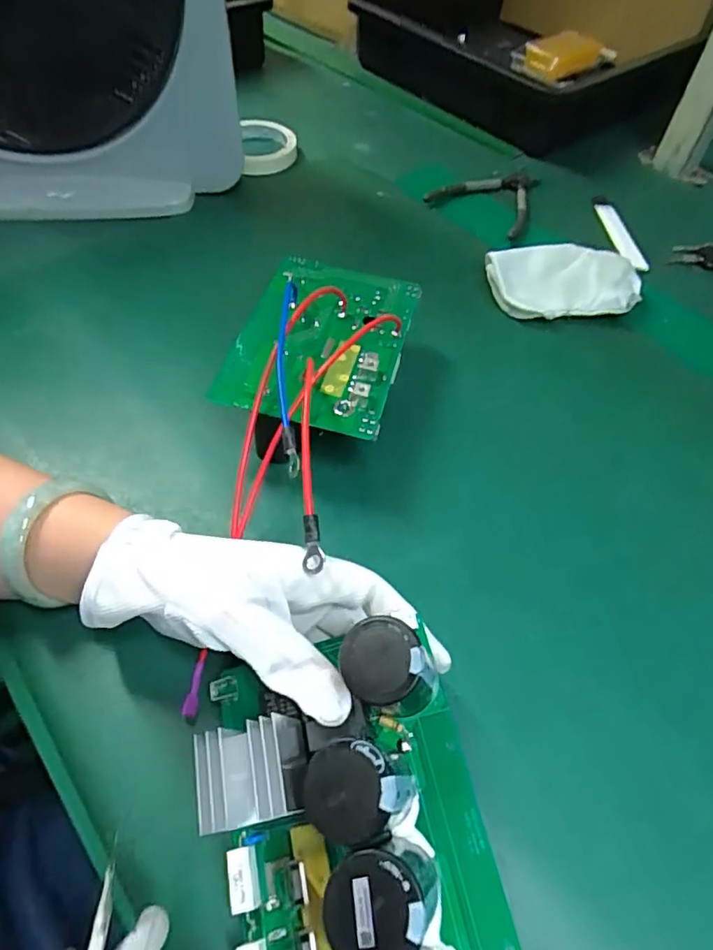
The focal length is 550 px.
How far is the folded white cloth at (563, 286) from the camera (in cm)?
49.9
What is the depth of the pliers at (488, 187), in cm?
60.4
